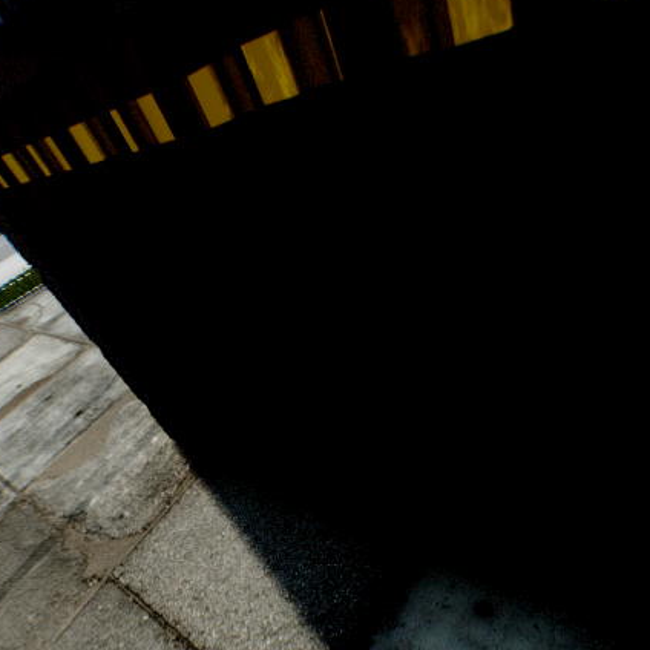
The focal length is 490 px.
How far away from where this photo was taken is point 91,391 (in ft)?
19.7

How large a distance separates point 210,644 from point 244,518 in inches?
34.0

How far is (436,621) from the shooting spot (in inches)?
96.4

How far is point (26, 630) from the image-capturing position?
3.35m

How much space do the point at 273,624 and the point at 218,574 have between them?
0.60m

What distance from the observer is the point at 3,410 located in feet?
21.4

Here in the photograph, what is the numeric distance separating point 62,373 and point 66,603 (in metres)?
4.02

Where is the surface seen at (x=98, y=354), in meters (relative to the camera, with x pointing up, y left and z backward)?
(-0.46, 3.16, -6.81)

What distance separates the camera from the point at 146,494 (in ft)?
13.4

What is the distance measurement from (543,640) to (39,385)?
267 inches

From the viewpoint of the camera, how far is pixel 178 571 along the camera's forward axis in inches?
130

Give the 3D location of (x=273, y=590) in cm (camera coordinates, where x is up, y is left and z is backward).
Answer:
(-168, 32, -292)

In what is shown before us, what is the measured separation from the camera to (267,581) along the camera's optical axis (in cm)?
299

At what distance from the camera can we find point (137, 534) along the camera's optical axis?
374cm

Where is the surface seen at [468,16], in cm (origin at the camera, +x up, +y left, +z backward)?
(62, -29, -107)

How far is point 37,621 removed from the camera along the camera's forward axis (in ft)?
11.1

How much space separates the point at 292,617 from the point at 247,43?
9.26ft
